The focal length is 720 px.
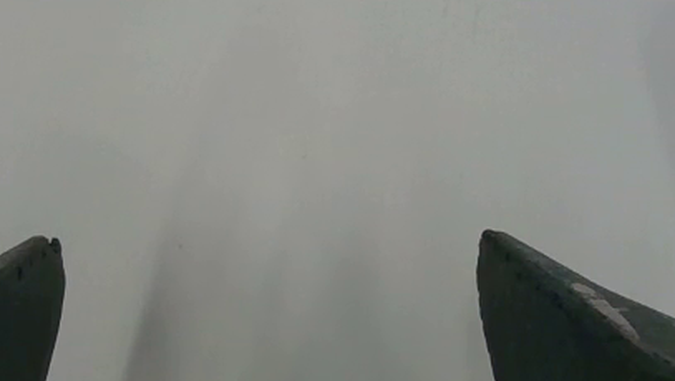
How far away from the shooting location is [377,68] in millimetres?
250

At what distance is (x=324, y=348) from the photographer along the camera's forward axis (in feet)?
0.667

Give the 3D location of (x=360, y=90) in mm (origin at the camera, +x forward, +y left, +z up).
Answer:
(246, -7, 34)

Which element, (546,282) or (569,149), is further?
(569,149)

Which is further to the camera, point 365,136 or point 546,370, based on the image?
point 365,136

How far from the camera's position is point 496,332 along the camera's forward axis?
14.0 centimetres

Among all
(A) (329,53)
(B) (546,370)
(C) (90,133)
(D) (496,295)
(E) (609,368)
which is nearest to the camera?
(E) (609,368)

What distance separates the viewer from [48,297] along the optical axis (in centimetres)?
13.6

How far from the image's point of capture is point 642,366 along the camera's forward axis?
0.285ft

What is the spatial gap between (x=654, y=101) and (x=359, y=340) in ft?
0.437

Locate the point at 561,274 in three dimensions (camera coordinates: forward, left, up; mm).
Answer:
(120, -36, -13)

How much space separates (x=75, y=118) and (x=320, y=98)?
0.271 ft

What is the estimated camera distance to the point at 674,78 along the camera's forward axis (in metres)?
0.258

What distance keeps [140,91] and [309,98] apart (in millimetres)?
58

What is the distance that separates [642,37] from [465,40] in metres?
0.065

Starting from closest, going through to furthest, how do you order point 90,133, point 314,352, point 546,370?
point 546,370, point 314,352, point 90,133

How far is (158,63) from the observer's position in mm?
245

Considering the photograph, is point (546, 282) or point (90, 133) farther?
point (90, 133)

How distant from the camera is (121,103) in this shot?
23.6cm

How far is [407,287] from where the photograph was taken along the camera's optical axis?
0.214 meters

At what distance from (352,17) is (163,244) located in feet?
0.357

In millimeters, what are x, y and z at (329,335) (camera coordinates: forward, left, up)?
(205, 3, -41)

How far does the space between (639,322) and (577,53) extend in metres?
0.178
